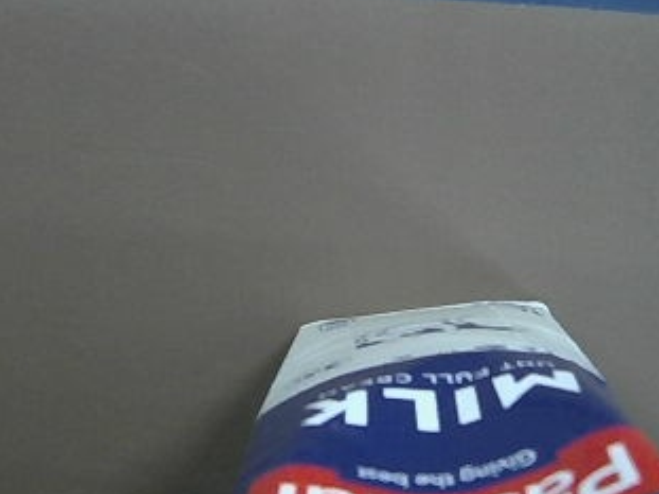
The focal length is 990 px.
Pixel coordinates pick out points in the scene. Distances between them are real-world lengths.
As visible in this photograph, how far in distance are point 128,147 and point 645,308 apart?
0.16 meters

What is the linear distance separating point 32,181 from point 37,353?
0.171 ft

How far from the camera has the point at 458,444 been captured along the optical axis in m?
0.15

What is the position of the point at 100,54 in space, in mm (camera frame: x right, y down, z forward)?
(-69, -58, 297)

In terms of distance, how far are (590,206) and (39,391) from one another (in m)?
0.18

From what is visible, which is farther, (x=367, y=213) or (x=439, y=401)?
(x=367, y=213)

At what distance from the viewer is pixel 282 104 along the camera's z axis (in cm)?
29.5

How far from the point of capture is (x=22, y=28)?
298mm

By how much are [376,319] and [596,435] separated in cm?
14.0

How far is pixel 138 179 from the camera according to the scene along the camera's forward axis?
11.81 inches

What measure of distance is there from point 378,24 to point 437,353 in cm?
13.2

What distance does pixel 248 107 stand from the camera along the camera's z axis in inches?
11.66

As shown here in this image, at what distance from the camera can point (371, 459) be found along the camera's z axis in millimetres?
152

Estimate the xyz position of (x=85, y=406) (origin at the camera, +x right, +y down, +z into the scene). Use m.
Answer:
(-0.074, 0.048, 0.307)

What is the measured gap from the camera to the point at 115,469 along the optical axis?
308mm

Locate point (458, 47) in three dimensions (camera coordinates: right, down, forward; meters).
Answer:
(0.039, -0.060, 0.290)

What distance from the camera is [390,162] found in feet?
0.97

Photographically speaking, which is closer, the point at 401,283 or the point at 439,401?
the point at 439,401

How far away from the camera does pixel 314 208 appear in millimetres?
298

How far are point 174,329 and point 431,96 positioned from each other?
0.344ft
